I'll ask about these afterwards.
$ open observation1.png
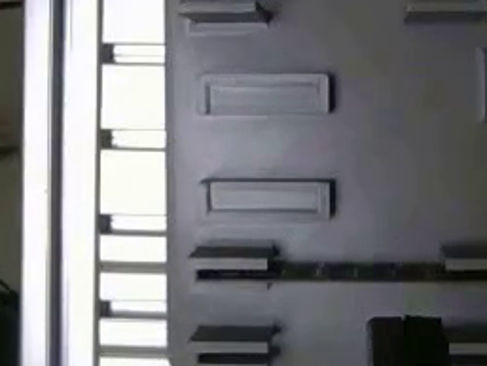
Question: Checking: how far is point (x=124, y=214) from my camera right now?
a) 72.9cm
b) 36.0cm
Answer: b)

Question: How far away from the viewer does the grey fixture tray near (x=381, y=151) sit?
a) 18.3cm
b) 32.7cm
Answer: b)

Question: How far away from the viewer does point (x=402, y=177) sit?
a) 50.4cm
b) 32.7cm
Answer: b)

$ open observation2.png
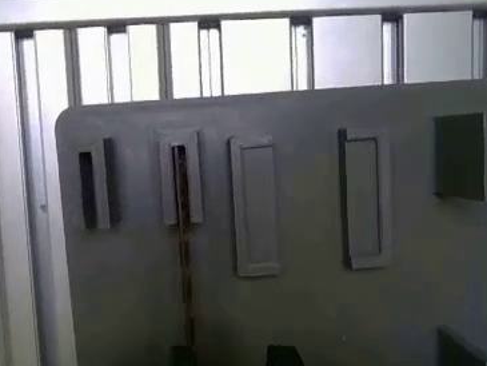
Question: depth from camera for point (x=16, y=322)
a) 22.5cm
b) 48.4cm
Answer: a)

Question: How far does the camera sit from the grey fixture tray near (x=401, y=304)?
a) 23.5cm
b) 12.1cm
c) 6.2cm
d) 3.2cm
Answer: a)

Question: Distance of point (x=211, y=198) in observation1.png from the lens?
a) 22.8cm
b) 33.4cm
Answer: b)

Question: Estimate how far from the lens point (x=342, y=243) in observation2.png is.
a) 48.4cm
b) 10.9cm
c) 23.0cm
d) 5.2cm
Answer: c)

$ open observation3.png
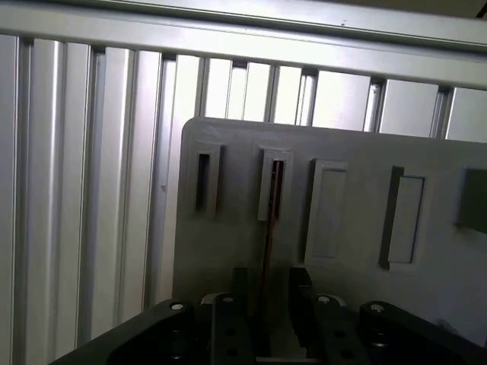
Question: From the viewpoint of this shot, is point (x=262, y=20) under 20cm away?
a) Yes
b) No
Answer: a)

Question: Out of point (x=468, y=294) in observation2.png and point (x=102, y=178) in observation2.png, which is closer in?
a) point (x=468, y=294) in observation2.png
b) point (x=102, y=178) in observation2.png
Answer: b)

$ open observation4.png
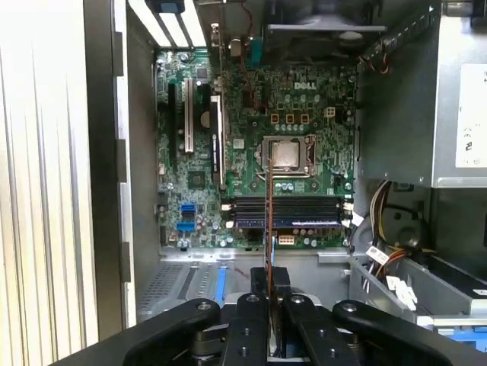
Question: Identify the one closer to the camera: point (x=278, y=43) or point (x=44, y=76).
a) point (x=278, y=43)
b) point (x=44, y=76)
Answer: a)

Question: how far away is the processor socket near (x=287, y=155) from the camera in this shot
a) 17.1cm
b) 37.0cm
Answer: b)

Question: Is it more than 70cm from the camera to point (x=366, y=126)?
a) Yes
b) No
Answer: b)

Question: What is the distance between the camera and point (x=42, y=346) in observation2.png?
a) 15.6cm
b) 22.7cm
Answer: b)

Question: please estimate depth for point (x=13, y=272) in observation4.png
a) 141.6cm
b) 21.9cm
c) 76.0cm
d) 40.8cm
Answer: d)

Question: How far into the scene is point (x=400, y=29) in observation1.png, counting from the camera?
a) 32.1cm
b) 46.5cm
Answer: a)

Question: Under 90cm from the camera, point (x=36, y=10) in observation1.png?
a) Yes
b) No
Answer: a)

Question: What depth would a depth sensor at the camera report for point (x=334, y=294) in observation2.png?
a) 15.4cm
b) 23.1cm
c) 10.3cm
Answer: b)

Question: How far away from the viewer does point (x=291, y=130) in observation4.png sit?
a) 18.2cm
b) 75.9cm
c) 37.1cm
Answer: c)

